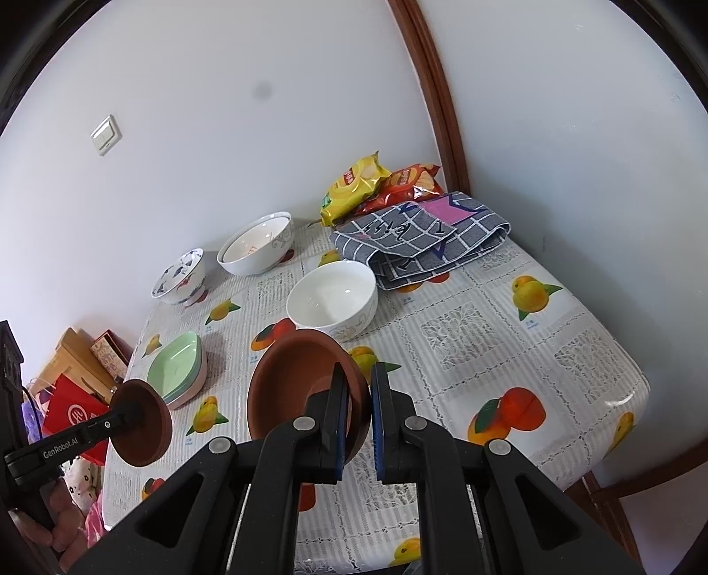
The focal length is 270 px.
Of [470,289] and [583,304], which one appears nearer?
[470,289]

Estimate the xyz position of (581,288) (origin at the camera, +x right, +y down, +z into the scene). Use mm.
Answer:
(416, -24, 387)

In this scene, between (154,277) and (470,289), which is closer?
(470,289)

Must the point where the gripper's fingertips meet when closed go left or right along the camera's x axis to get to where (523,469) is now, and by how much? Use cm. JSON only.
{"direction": "right", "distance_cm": 4.4}

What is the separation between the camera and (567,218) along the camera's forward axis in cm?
36.4

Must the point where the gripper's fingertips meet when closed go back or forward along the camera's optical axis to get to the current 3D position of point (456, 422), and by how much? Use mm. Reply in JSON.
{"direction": "forward", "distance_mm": 109}

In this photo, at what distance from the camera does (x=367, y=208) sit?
566mm

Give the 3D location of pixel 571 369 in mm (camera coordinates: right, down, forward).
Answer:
(227, 74, 222)

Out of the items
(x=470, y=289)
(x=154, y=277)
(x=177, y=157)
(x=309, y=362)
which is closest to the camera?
(x=309, y=362)

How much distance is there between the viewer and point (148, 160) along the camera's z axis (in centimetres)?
46.7

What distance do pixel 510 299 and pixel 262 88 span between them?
66.2 centimetres

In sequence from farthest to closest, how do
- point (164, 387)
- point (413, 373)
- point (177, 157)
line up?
point (177, 157) → point (164, 387) → point (413, 373)

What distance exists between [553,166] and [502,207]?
0.714 feet

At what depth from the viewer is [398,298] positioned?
385 mm

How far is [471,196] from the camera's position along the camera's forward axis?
0.67m

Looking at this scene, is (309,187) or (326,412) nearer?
(326,412)

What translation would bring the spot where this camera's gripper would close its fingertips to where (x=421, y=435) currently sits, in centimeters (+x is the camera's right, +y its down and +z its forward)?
(1.8, 0.4, -5.6)

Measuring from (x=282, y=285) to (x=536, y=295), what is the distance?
42.9 cm

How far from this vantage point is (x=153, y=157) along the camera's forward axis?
0.47 m

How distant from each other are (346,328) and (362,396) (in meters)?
0.22

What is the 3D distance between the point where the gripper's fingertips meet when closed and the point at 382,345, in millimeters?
211

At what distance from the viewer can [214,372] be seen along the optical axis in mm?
396

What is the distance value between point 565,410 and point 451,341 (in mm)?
158

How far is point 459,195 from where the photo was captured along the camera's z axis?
0.47 metres

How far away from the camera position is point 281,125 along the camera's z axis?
52.9 cm

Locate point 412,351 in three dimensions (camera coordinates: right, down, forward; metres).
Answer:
(0.063, 0.059, 0.318)

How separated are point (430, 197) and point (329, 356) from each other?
1.501 feet
